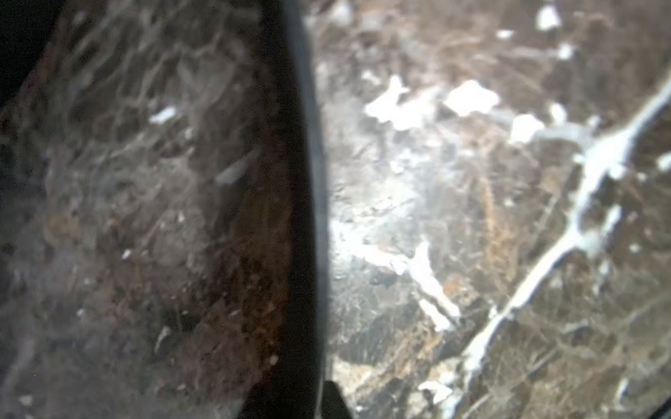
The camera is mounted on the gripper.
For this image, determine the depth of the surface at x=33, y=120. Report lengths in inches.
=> 2.5 in
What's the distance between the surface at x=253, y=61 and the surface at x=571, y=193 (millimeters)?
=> 103 mm
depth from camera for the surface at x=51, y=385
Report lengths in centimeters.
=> 7.6 cm
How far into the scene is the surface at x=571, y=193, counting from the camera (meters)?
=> 0.110 m
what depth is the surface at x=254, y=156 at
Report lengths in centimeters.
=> 7.9 cm
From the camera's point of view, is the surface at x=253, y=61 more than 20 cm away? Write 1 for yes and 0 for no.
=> 0
